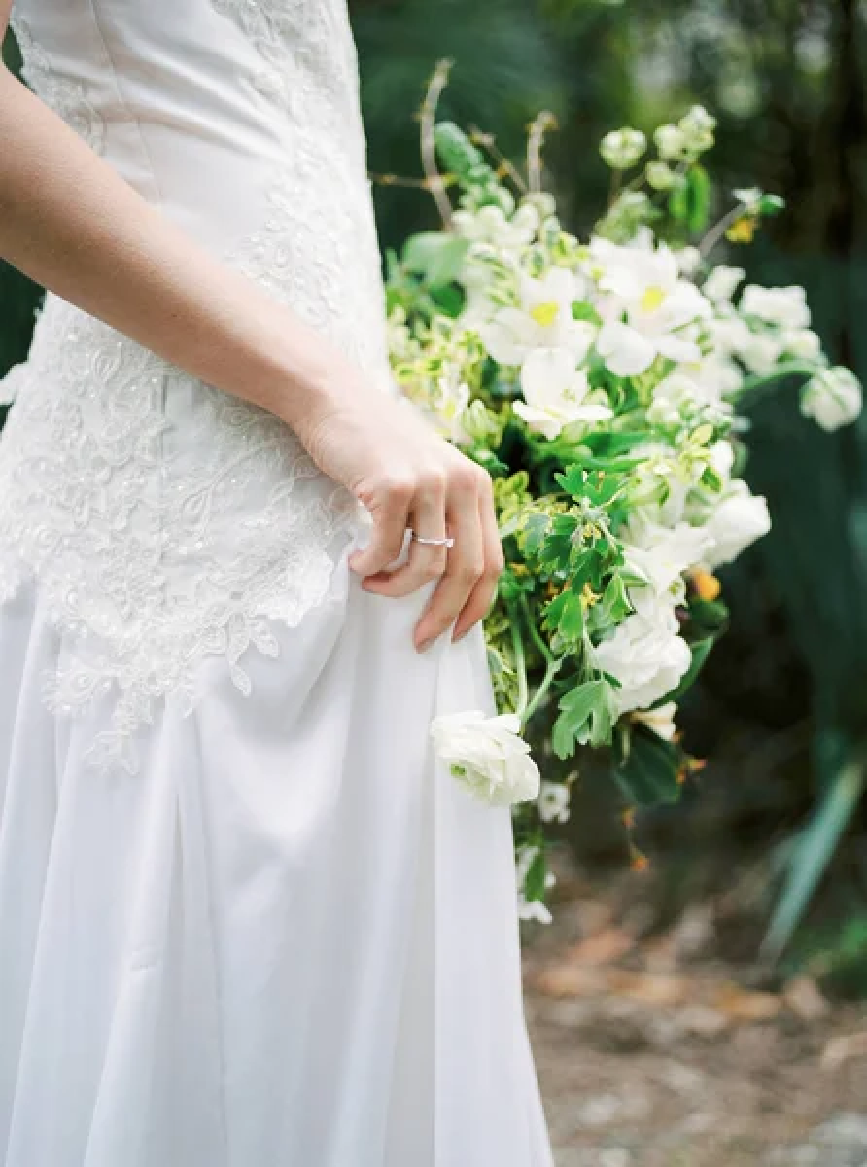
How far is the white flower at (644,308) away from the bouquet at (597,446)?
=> roughly 11.0 centimeters
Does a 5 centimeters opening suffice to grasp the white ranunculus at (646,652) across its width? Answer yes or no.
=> No.
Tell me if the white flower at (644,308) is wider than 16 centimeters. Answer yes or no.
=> No.
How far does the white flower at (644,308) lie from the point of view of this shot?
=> Roughly 115.9 centimeters.
